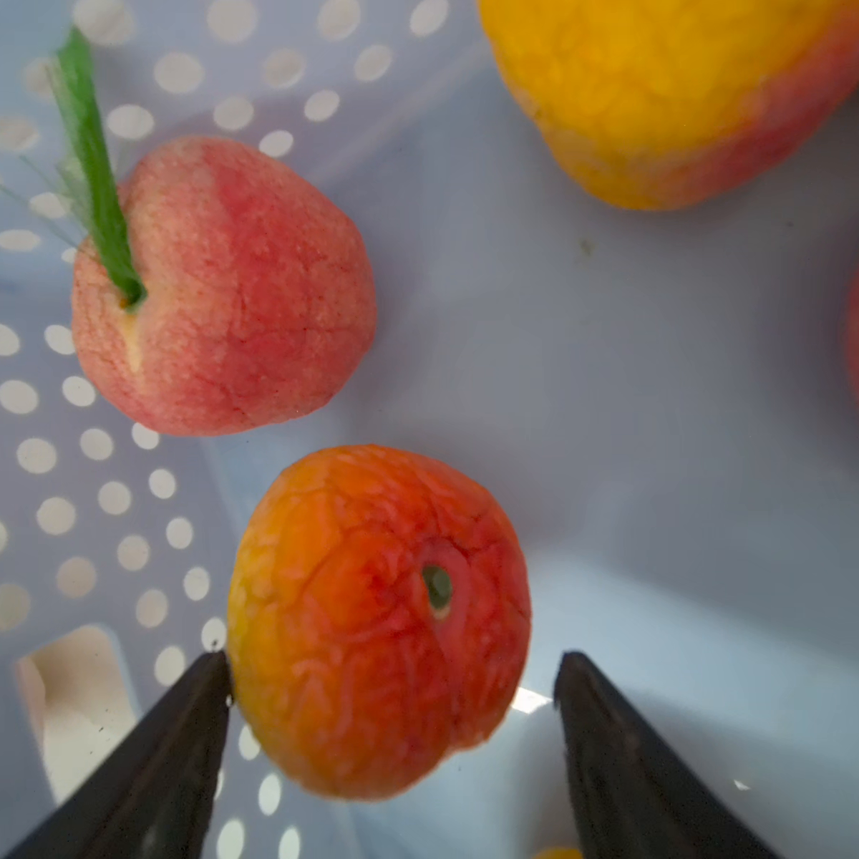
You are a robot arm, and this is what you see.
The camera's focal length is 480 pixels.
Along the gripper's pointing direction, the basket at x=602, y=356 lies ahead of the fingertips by 0.038 metres.
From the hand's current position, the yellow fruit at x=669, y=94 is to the right.
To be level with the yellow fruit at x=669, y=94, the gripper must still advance 0.007 metres.
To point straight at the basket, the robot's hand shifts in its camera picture up.
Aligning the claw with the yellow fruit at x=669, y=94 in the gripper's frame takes 0.034 metres to the right and 0.094 metres up.
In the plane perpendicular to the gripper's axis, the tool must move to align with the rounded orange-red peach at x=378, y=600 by 0.002 metres to the left and 0.029 metres up.
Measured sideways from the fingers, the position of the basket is 0.046 metres to the right.
